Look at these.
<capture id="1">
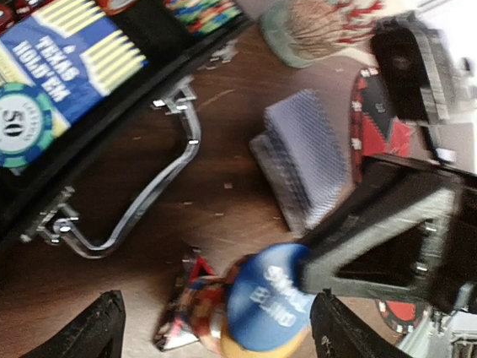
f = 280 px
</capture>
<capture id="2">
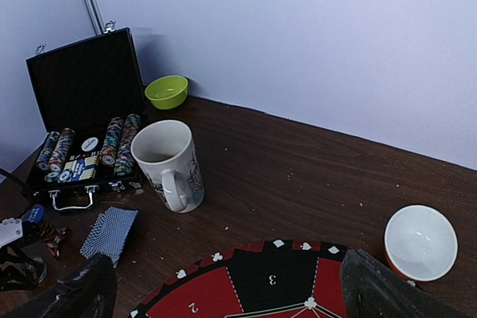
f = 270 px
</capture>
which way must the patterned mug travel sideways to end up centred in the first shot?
left
